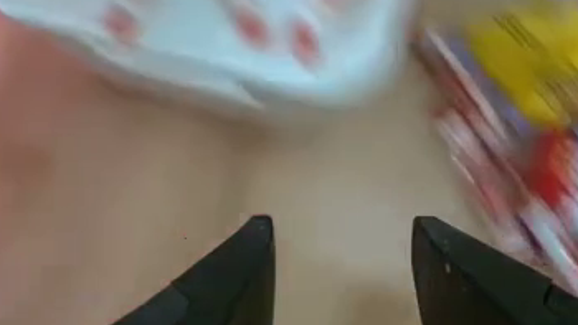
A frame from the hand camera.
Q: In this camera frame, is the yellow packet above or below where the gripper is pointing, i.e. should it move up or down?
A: up
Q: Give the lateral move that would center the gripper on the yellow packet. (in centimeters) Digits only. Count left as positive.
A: -10.0
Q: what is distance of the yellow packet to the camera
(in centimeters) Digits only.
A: 23.2
